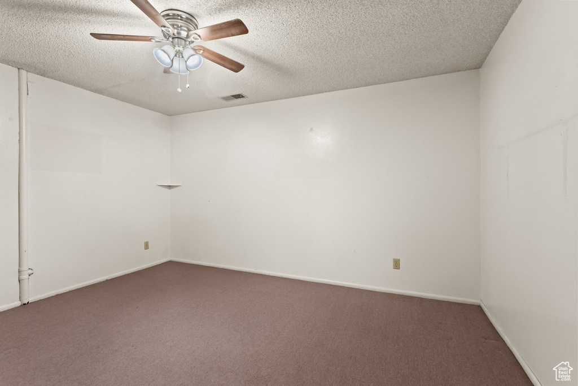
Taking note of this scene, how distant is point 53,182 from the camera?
2891 millimetres

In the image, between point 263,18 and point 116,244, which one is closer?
point 263,18

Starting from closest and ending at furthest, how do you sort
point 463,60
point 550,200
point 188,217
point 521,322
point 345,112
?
point 550,200 < point 521,322 < point 463,60 < point 345,112 < point 188,217

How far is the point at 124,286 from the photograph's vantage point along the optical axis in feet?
10.3

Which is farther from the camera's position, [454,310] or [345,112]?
[345,112]

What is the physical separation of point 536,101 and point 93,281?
4.42 metres

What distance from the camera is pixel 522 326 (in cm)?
168

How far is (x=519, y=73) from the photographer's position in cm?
174

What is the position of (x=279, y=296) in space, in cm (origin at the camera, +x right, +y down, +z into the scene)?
(-10, 110, 286)

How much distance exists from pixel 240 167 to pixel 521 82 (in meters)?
3.02

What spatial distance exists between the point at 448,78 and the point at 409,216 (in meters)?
1.46

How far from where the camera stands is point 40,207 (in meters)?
2.79

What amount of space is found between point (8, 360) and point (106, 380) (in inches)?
31.2

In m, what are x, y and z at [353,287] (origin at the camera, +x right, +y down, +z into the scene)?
(0.74, 1.09, 3.12)

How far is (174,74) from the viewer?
8.93ft

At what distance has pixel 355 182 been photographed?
312 centimetres

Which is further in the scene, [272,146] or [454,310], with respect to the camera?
[272,146]

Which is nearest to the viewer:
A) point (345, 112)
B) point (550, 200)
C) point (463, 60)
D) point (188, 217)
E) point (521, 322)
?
point (550, 200)

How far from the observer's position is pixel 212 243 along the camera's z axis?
400 centimetres

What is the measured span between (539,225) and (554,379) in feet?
2.48

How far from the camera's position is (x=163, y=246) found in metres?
4.21

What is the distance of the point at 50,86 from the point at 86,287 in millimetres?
2239

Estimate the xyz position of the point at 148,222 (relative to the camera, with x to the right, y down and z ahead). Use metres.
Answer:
(-2.07, 0.44, 3.96)
